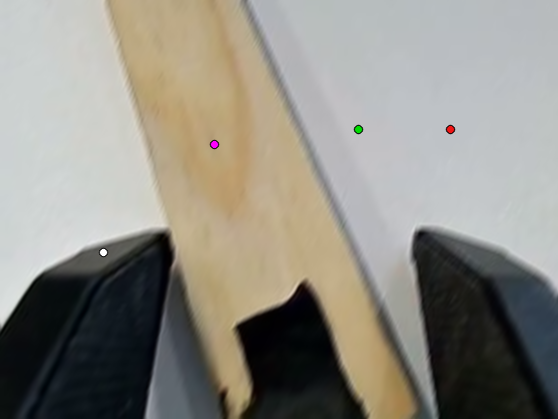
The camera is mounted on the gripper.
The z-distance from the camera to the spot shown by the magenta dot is 10 cm.
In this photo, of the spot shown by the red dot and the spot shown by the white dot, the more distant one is the spot shown by the red dot.
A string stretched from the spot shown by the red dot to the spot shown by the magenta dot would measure 5 cm.
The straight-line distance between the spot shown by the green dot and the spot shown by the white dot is 6 cm.
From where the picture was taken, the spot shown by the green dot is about 11 cm away.
